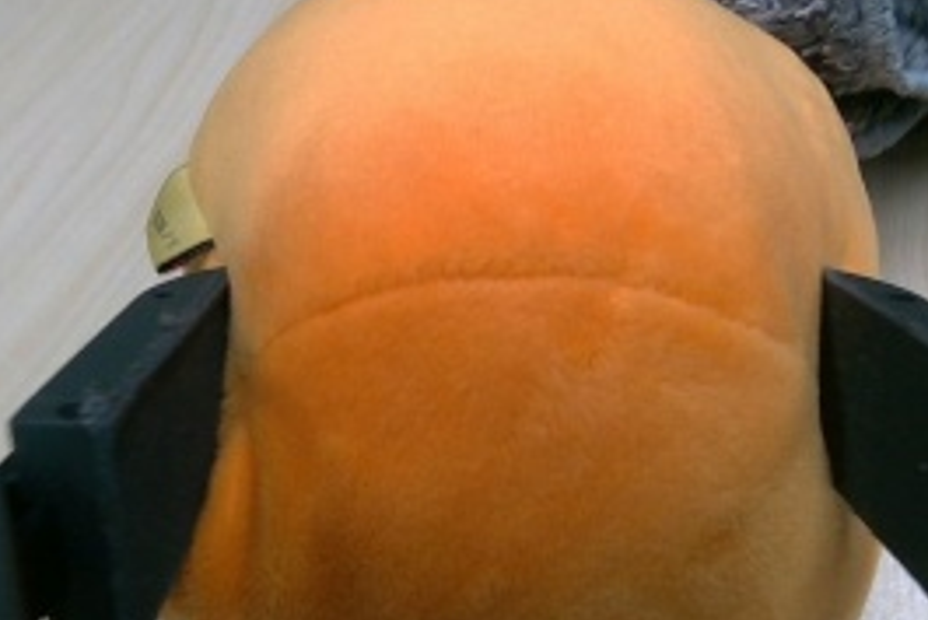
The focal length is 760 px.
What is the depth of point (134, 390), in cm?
6.5
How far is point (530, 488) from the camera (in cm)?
7.6
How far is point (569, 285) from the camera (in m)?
0.076
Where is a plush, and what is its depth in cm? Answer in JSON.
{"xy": [534, 317], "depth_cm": 7.6}
